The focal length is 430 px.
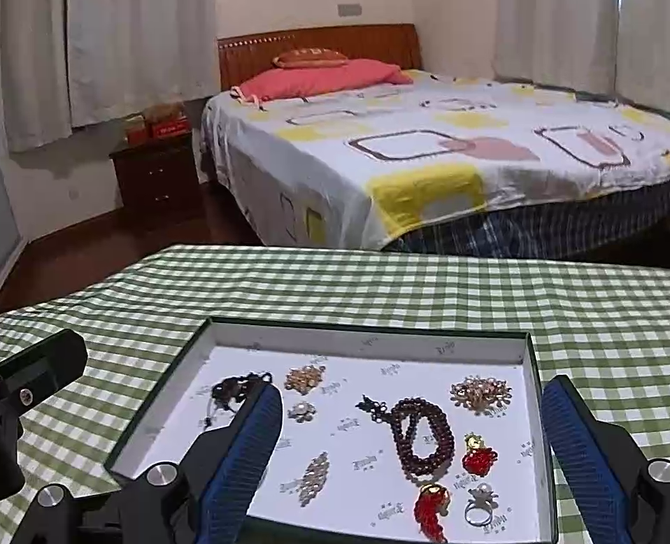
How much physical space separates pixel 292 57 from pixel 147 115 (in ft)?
2.860

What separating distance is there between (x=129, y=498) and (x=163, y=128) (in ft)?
7.752

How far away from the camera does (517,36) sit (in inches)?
70.20

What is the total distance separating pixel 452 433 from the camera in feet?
1.032

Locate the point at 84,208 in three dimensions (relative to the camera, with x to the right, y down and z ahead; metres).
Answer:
(-1.578, -0.383, 2.317)

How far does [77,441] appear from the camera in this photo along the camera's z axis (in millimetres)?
346

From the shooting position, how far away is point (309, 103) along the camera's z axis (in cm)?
175.6

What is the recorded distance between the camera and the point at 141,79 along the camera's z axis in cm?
207.8

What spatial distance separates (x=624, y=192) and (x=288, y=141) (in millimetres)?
833

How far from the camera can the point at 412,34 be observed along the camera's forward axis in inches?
104.70

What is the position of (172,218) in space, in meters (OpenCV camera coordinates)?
(-0.909, -0.290, 2.246)

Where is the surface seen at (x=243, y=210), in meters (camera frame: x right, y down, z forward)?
(-0.366, -0.242, 1.666)

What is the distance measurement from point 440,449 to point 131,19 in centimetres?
255.5

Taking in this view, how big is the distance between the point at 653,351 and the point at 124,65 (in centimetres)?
257.7

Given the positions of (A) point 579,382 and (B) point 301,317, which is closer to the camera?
(A) point 579,382

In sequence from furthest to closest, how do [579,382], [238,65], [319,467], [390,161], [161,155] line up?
[238,65], [161,155], [390,161], [579,382], [319,467]

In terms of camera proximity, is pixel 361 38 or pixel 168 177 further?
pixel 361 38

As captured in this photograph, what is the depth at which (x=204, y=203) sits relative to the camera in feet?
8.004

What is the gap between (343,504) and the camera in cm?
27.4

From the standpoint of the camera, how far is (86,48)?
1.844m

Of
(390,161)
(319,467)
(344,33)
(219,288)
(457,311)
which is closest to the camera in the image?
(319,467)

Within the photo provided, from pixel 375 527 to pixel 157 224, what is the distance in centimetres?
225.1

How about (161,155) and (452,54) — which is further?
(452,54)
